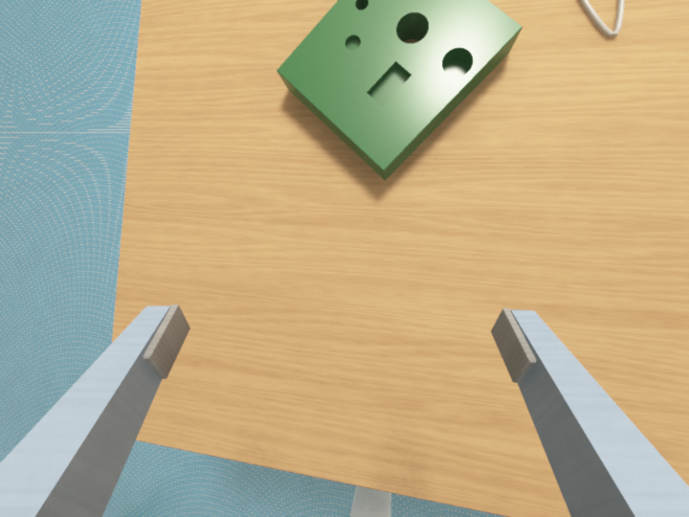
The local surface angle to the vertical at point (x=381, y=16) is 90 deg.
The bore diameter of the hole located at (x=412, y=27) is 1 inch.
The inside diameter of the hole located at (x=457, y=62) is 1 inch.
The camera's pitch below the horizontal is 80 deg.
